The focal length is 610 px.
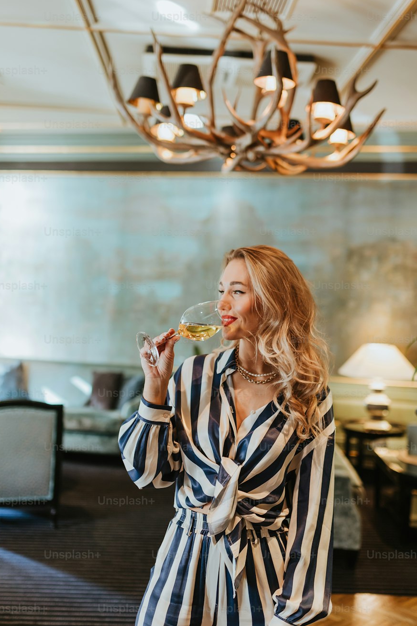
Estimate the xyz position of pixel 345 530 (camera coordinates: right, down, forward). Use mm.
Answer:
(800, 1274, 3578)

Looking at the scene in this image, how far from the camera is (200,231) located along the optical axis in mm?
6475

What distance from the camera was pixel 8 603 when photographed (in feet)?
9.90

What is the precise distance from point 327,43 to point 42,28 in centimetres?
185

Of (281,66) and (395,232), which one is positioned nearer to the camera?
(281,66)

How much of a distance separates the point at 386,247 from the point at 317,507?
5.19 m

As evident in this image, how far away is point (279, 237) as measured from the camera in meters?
6.35

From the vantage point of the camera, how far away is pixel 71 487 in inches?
196

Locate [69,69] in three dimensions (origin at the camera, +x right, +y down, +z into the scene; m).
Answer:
(-1.07, -1.88, 4.65)

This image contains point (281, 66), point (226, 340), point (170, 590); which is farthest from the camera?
point (281, 66)

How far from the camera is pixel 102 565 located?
138 inches

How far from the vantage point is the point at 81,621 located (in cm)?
288

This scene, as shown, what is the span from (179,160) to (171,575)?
295 cm

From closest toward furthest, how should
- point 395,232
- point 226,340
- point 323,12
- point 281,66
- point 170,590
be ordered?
1. point 170,590
2. point 226,340
3. point 281,66
4. point 323,12
5. point 395,232

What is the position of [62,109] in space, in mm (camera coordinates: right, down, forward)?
(-1398, -1943, 5762)

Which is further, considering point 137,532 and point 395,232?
point 395,232

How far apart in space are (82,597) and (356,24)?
358 centimetres

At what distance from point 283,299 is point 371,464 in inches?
188

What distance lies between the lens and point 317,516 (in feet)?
4.49

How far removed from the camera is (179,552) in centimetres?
138

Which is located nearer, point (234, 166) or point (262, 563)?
point (262, 563)

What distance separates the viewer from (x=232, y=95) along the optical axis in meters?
5.00

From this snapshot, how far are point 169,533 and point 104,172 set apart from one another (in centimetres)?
565
